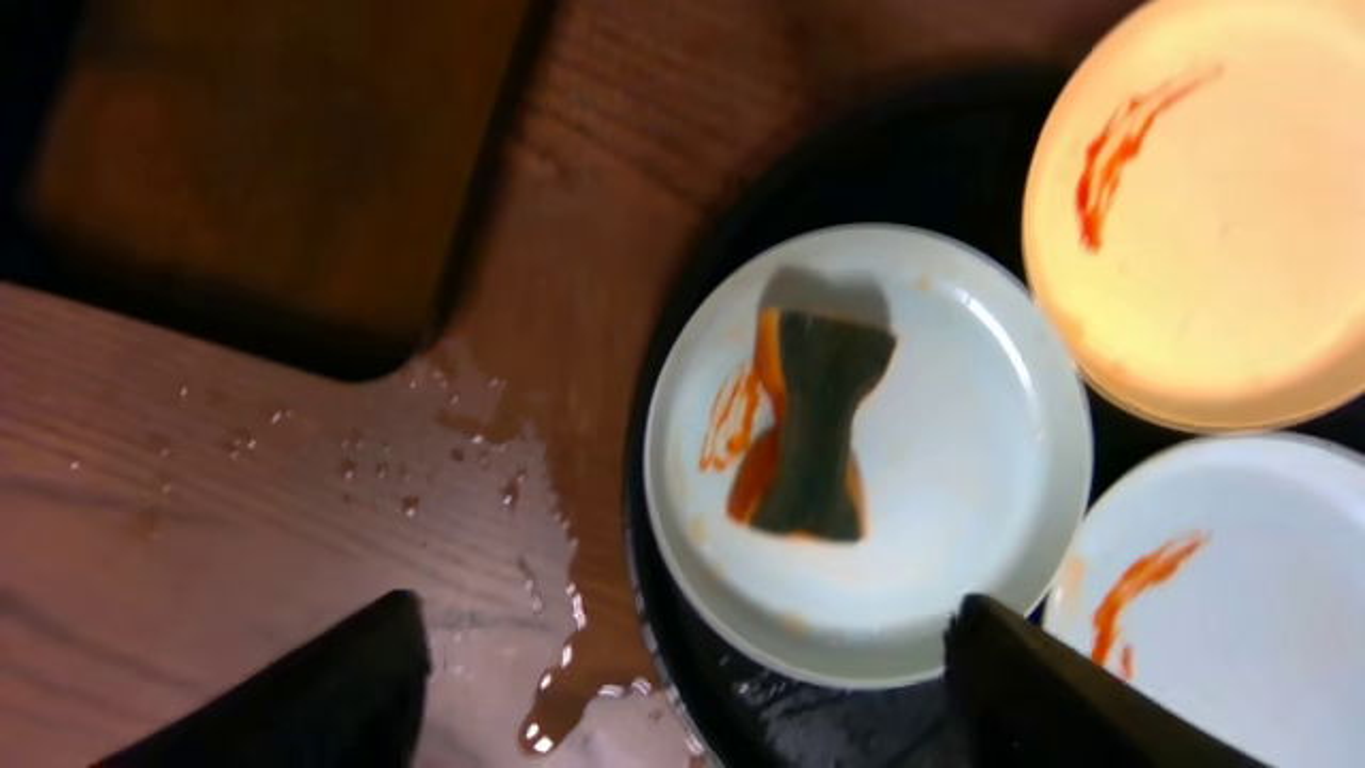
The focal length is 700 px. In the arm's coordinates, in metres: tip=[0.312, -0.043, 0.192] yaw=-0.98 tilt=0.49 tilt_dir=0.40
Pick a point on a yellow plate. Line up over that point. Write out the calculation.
Yellow plate: pixel (1197, 193)
Spot straight below the gripper: (637, 480)
Gap right in the picture ~ 0.235 m
Gap up in the picture ~ 0.124 m
Picture right, in the arm's axes = (cos(yaw), sin(yaw)) = (cos(-0.98), sin(-0.98)) = (0.557, -0.830)
Picture up, in the arm's axes = (-sin(yaw), cos(yaw)) = (0.830, 0.557)
Move = gap right * picture right + gap up * picture up = 0.235 * (0.557, -0.830) + 0.124 * (0.830, 0.557) = (0.234, -0.126) m
Goal = tip + move = (0.312, -0.043) + (0.234, -0.126) = (0.546, -0.169) m
Distance to move = sqrt(0.234**2 + (-0.126)**2) = 0.266 m
Lined up already (within 0.02 m)? 0.266 >= 0.02, so no
